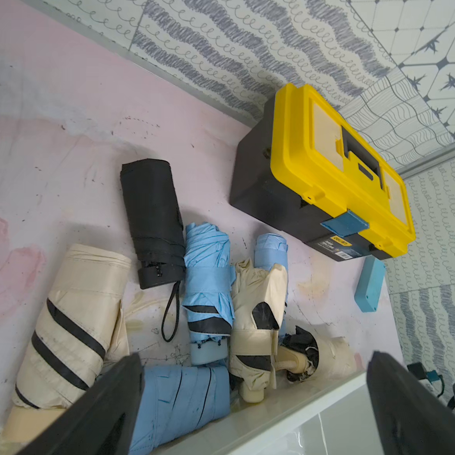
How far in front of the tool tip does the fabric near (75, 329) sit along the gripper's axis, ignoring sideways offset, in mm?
about 113 mm
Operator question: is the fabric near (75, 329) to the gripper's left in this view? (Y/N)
Y
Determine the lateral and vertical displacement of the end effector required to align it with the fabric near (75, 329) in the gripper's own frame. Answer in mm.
left: 167 mm / down: 106 mm
